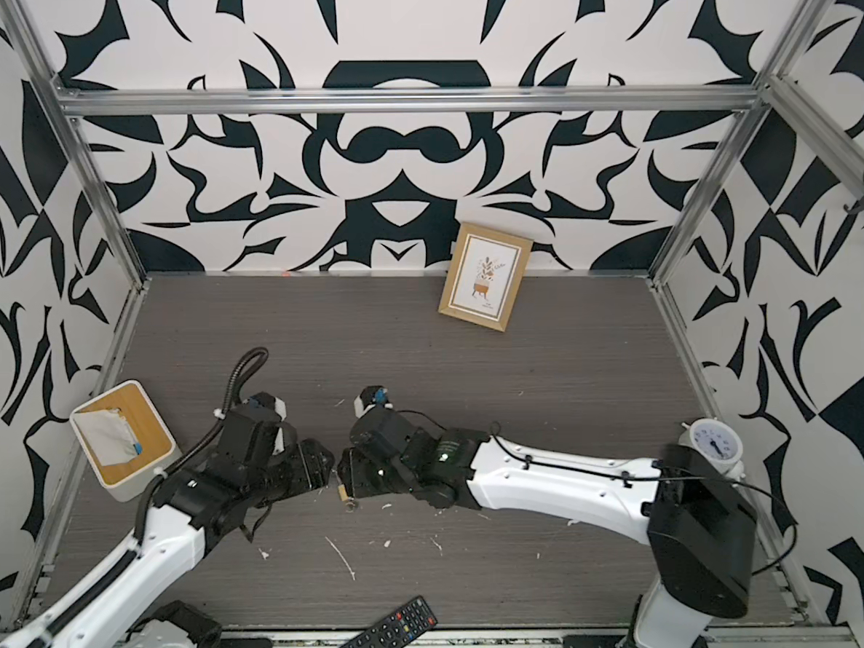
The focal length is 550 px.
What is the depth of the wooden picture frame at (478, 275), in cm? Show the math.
Real size ≈ 19.5 cm
Edge pixels: (464, 321), (492, 229)
Size in the image = √((492 − 464)² + (321 − 229)²) = 96 px
Depth = focal length × real size ÷ size in the image = 550 × 19.5 ÷ 96 = 111.7 cm
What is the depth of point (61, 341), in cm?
100.1
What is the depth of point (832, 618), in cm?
82.2
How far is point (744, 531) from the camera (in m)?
0.488
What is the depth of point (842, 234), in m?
0.806
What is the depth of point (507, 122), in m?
1.011
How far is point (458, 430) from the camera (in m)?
0.630
